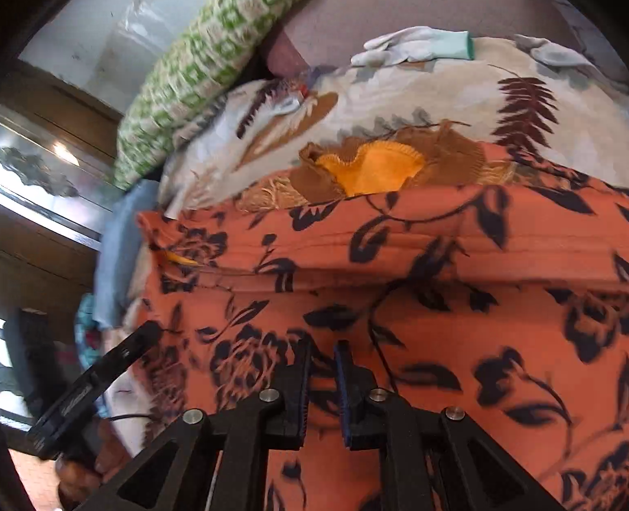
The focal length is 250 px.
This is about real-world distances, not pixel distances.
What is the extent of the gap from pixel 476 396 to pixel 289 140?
300 millimetres

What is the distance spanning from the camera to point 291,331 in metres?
0.14

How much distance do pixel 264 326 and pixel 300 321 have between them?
28 mm

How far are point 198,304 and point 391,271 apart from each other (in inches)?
6.84

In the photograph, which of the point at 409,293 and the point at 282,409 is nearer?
the point at 282,409

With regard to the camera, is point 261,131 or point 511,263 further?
point 261,131

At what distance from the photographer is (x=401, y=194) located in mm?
110

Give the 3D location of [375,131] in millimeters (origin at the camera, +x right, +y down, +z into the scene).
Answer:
(56, -118, 210)

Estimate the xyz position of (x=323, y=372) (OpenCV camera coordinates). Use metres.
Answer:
(0.005, 0.063, 0.125)

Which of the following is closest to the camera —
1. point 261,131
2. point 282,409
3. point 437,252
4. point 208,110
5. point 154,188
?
point 282,409

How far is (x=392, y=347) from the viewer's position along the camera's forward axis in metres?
0.11

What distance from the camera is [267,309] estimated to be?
16.2 centimetres

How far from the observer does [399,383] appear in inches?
4.05

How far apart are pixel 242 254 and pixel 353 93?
24.0cm

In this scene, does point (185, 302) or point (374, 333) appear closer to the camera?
point (374, 333)

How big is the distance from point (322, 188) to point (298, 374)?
0.15 m

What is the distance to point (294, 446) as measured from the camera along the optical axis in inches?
2.44

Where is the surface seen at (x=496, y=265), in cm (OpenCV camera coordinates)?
(7.4, 0.2, 8.2)

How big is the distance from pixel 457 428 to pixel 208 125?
56.1cm

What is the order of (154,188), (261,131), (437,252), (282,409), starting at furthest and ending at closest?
(154,188)
(261,131)
(437,252)
(282,409)

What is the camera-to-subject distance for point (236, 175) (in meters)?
0.31

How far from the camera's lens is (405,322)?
0.11m

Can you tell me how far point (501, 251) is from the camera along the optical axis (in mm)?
81
